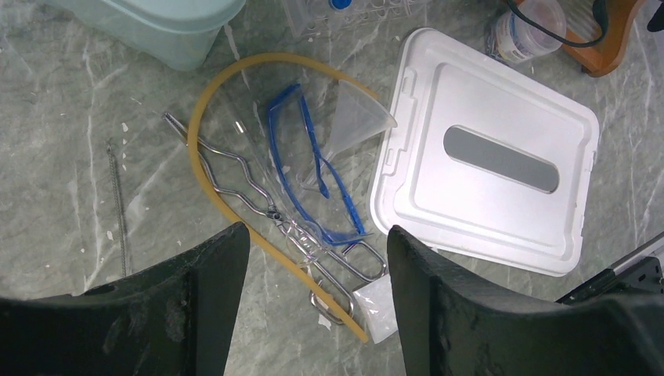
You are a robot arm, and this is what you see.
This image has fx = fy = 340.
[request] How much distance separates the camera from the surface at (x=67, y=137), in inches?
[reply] It's roughly 9.6 inches from the lens.
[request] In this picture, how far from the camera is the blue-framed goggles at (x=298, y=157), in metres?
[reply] About 0.303 metres from the camera.
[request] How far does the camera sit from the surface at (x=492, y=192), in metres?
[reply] Somewhere near 0.360 metres.
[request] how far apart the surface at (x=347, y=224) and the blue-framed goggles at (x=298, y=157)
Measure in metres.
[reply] 0.077 metres
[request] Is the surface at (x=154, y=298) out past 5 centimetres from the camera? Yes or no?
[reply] yes
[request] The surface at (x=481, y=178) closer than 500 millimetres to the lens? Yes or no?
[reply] yes
